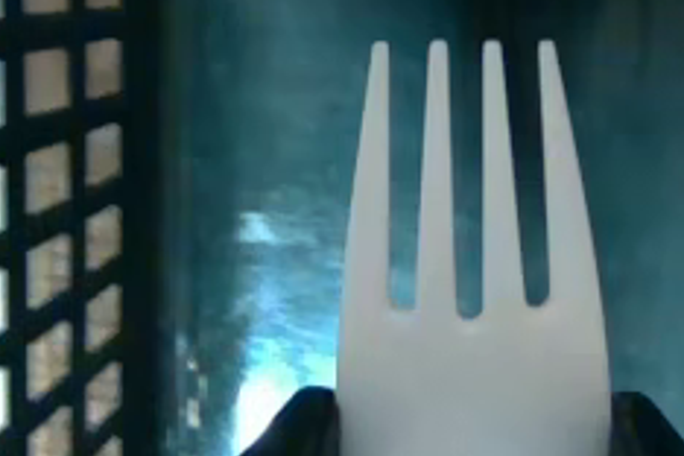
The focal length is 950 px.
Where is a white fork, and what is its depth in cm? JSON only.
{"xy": [469, 396], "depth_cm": 9.3}
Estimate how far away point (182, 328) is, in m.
0.159
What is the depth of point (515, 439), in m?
0.092
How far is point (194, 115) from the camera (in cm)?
15.5
